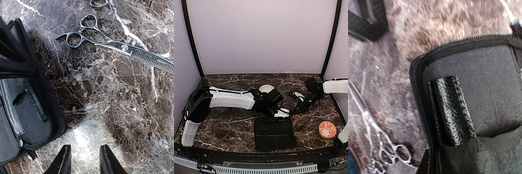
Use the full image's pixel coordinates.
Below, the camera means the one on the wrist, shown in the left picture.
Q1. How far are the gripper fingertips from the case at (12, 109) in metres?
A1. ~0.149 m

